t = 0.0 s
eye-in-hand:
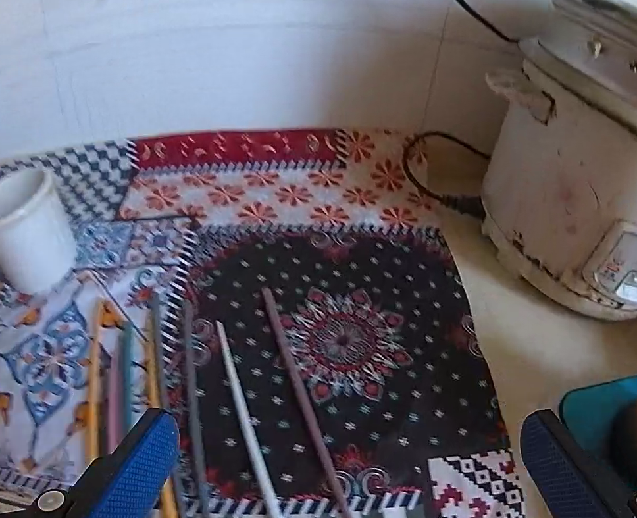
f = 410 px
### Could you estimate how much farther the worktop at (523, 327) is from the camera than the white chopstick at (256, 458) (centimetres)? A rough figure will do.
9

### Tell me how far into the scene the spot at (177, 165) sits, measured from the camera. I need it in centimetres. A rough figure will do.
46

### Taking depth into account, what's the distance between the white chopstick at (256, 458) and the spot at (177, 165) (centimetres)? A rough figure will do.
36

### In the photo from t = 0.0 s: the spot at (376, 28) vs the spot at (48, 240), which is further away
spot at (376, 28)

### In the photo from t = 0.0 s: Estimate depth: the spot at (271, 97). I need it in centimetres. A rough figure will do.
43

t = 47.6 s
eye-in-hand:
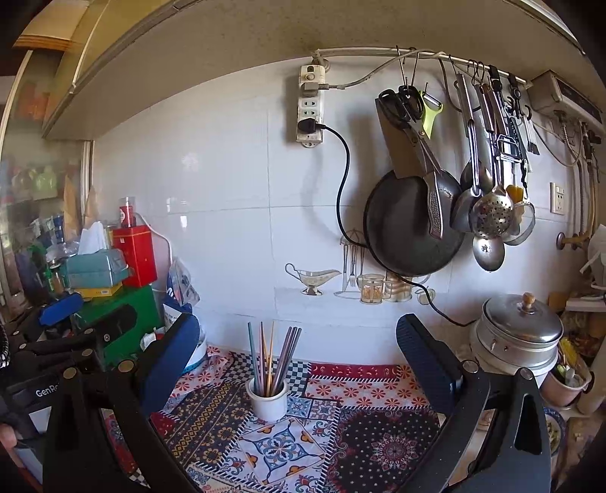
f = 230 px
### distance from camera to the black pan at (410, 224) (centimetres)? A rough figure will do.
41

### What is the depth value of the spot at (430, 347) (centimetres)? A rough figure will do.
8

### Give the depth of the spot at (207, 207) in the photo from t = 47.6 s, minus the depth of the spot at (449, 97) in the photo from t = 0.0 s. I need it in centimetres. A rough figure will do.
16

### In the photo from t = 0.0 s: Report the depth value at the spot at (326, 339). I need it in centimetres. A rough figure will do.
31

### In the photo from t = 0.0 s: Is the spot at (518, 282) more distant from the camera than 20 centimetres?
Yes.

